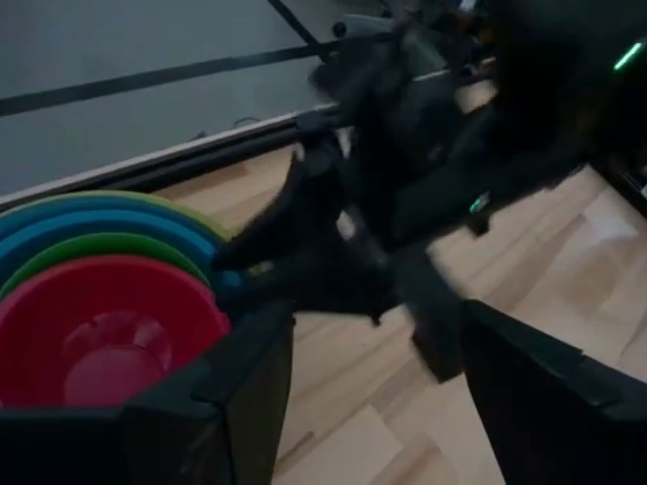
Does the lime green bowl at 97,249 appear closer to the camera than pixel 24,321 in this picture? no
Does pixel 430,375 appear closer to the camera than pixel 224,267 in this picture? no
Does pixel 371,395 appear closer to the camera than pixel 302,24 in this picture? yes
